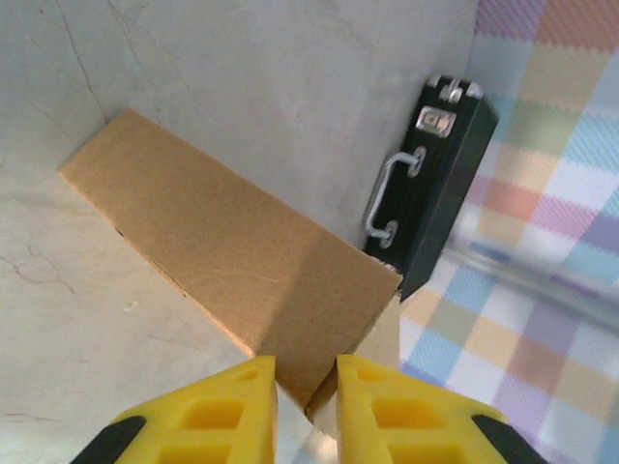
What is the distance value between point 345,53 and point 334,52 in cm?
1.7

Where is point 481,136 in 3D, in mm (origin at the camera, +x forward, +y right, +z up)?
(503, 236, 129)

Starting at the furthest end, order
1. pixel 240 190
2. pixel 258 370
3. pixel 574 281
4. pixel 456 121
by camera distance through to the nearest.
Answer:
1. pixel 574 281
2. pixel 456 121
3. pixel 240 190
4. pixel 258 370

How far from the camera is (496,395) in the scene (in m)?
0.74

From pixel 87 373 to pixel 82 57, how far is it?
6.45 inches

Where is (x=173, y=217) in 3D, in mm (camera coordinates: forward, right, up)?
(124, -42, 5)

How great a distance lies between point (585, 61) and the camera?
0.47 meters

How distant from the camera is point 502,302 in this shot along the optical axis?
2.766ft

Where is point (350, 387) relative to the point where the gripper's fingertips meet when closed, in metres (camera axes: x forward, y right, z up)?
(-0.020, 0.008, 0.005)

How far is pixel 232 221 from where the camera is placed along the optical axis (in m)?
0.12

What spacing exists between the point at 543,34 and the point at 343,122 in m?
0.35

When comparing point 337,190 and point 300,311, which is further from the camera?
point 337,190

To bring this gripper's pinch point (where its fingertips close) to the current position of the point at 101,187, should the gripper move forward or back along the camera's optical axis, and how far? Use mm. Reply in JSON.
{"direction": "forward", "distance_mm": 47}

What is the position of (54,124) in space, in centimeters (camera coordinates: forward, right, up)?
(14.7, -9.7, 4.3)

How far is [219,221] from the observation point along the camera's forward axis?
0.390 feet

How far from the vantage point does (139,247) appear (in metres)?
0.12

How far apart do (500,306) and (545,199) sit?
28.0 centimetres

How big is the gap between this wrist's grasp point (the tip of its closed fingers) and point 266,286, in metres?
0.03

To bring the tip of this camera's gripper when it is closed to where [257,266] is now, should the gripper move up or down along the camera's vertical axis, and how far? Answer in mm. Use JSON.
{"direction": "up", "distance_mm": 26}

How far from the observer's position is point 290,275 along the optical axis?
4.14 inches

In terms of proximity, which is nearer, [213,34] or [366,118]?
[213,34]

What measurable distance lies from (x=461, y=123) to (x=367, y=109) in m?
0.14

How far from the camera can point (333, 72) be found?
28.5 centimetres

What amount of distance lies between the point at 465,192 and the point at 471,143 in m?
0.13

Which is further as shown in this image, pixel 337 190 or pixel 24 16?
pixel 337 190

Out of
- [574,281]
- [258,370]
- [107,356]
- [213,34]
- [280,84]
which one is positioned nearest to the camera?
[258,370]

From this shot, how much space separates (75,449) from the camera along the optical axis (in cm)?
22.7
